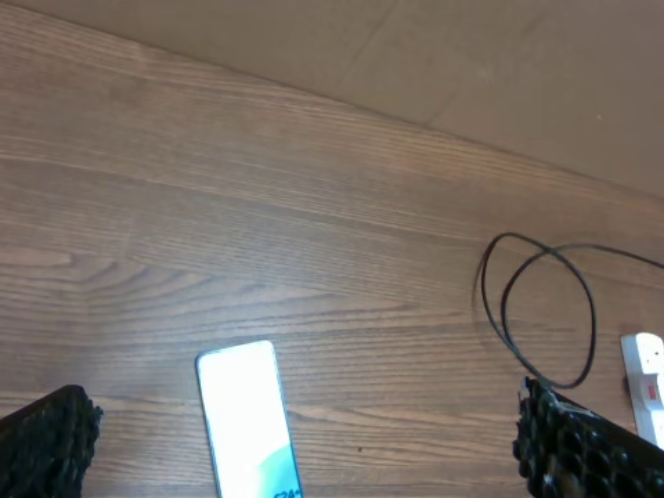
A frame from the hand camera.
[request] Answer this for the image: the surface at (x=89, y=94) closer to the camera than the surface at (x=39, y=259)?
[reply] No
[request] depth from camera for the surface at (x=489, y=198)
Answer in a sentence.
[reply] The estimated depth of the surface at (x=489, y=198) from the camera is 64.3cm.
[request] From this vantage point, how far off is the surface at (x=107, y=107)? Answer in a sentence.
[reply] The image puts the surface at (x=107, y=107) at a depth of 45.6cm.
[request] Please tell me the depth of the surface at (x=267, y=396) as seen from the camera. Answer in a sentence.
[reply] The surface at (x=267, y=396) lies at roughly 43.2cm from the camera.
[request] How far is the surface at (x=267, y=396) to the surface at (x=253, y=455)? Answer in a sentence.
[reply] distance from the surface at (x=267, y=396) to the surface at (x=253, y=455) is roughly 5.4cm
[request] From this vantage point, how far off is the surface at (x=386, y=437)? Answer in a sentence.
[reply] The range from the camera to the surface at (x=386, y=437) is 48.1cm.
[request] Camera distance of the surface at (x=253, y=455)? Answer in a sentence.
[reply] The distance between the lens and the surface at (x=253, y=455) is 41.3cm.
[request] Measure the straight-line distance from the surface at (x=39, y=259) to the surface at (x=489, y=198). Answer in a sentence.
[reply] The surface at (x=489, y=198) lies at a distance from the surface at (x=39, y=259) of about 55.1cm.
